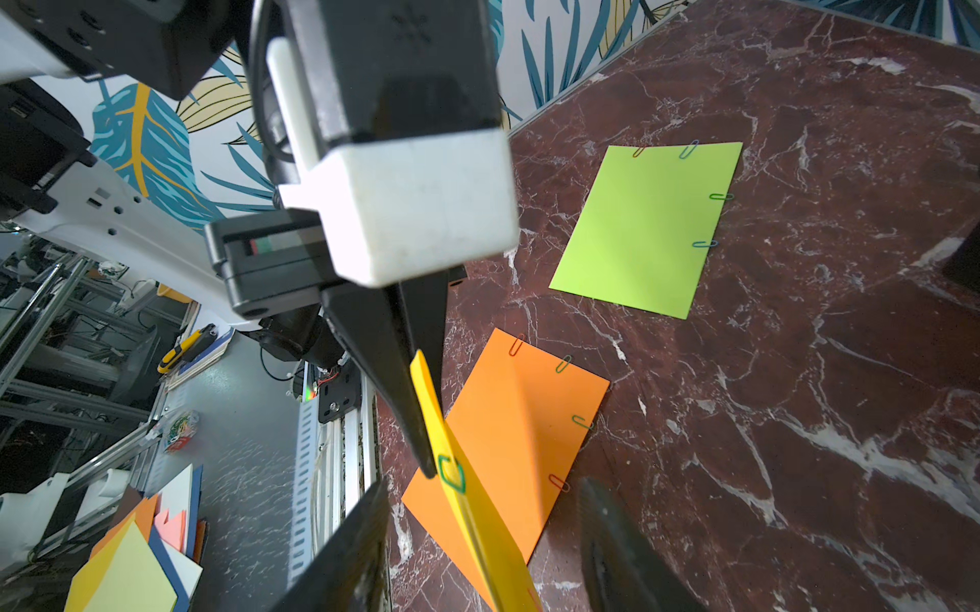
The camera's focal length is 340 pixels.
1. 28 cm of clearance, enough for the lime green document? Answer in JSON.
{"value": true}
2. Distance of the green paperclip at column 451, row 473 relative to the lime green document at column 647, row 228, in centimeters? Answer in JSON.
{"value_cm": 36.3}
